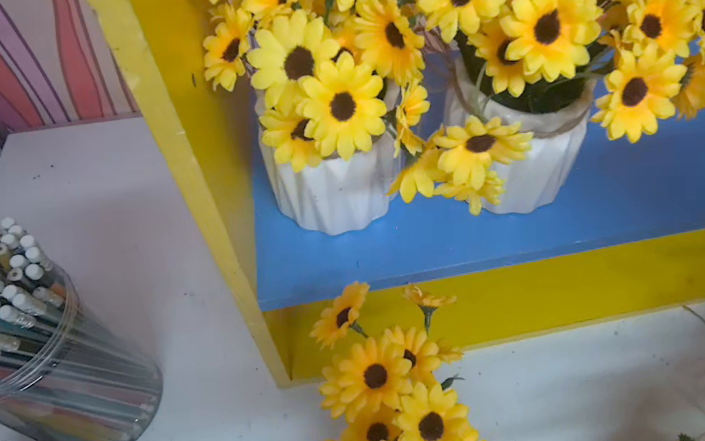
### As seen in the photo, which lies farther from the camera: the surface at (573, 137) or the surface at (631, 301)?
The surface at (631, 301).

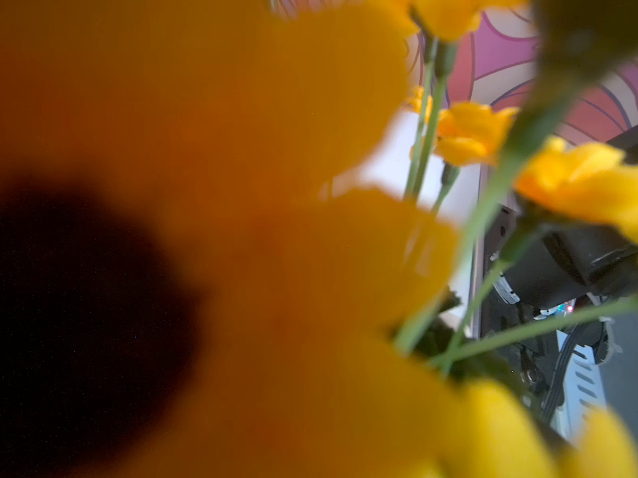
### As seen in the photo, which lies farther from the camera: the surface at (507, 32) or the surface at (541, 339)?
The surface at (507, 32).

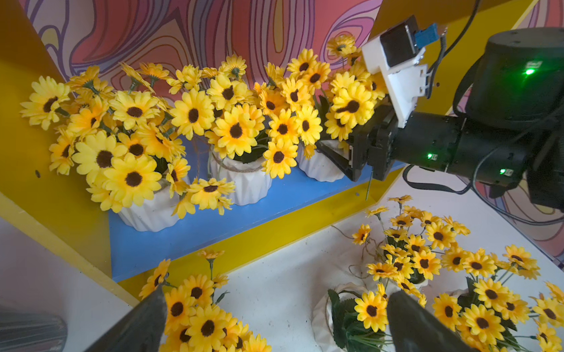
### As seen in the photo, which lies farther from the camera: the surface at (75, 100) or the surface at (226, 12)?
The surface at (226, 12).

